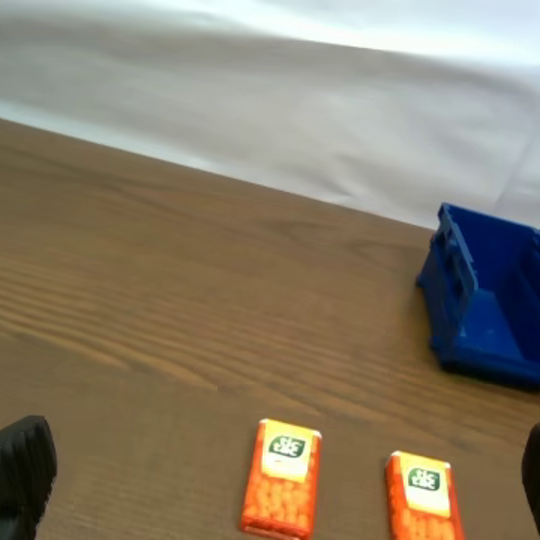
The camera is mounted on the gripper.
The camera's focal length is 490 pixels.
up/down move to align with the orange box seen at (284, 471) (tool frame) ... 147 millimetres down
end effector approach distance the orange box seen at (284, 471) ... 122 millimetres
